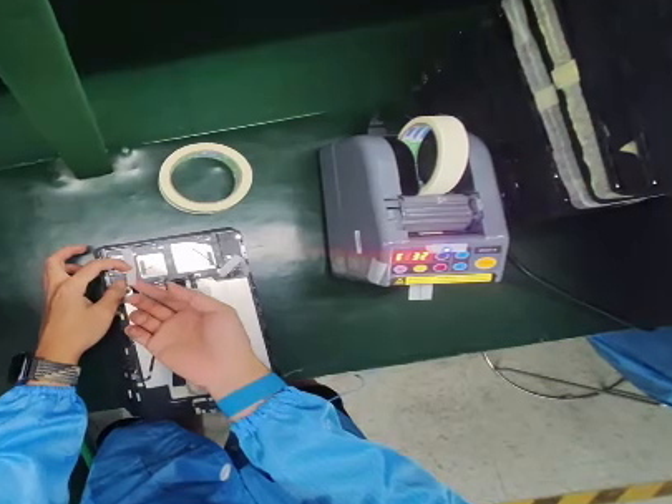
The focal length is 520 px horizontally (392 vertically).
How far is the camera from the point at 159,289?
50.4cm

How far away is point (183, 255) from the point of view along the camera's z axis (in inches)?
20.65

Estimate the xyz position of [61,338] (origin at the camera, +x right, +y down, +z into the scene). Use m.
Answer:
(-0.238, 0.106, 0.423)

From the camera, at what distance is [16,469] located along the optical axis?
34.4 centimetres

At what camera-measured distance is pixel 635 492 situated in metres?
1.747

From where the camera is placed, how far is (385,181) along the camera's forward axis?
518 mm

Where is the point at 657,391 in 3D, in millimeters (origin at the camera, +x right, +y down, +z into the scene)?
(498, 314, 1138)

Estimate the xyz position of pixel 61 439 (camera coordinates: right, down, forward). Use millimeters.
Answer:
(-210, 203, 370)

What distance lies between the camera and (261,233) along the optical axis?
602 mm

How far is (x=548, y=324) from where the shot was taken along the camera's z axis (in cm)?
70.6

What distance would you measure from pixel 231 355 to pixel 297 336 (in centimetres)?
17.1

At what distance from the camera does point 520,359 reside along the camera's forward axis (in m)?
1.560

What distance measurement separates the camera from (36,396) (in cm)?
37.8

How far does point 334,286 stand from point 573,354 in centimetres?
115.5
